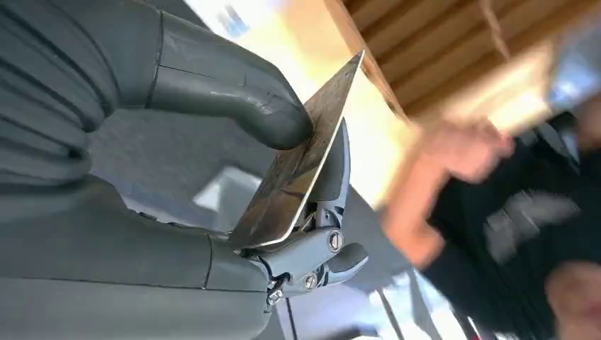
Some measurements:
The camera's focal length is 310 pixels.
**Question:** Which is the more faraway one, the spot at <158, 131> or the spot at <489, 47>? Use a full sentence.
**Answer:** From the camera's viewpoint, the farther of the spot at <158, 131> and the spot at <489, 47> is the spot at <158, 131>.

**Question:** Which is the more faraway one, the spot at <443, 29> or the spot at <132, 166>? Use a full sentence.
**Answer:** From the camera's viewpoint, the farther of the spot at <443, 29> and the spot at <132, 166> is the spot at <132, 166>.

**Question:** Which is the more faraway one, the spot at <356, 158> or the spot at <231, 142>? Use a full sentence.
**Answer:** From the camera's viewpoint, the farther of the spot at <356, 158> and the spot at <231, 142> is the spot at <231, 142>.

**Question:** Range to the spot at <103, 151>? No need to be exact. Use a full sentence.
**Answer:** The distance between the lens and the spot at <103, 151> is 1.3 metres.

